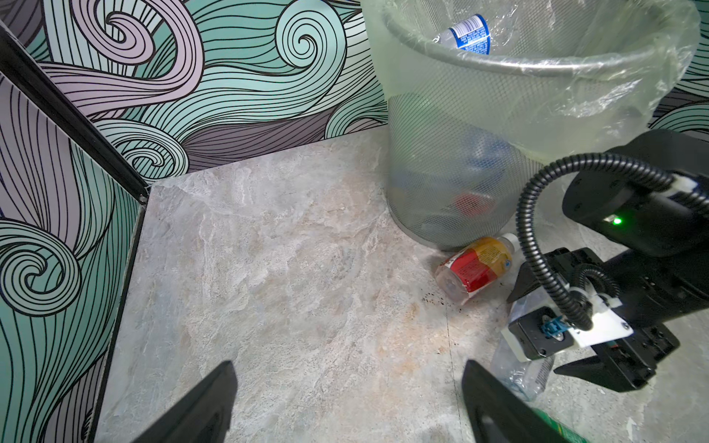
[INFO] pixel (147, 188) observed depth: 0.559 meters
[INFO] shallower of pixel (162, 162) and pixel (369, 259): pixel (369, 259)
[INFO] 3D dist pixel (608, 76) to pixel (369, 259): 0.318 meters
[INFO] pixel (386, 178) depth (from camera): 0.507 meters
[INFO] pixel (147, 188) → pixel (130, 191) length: 0.031 meters
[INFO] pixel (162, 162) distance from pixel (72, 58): 0.195 meters
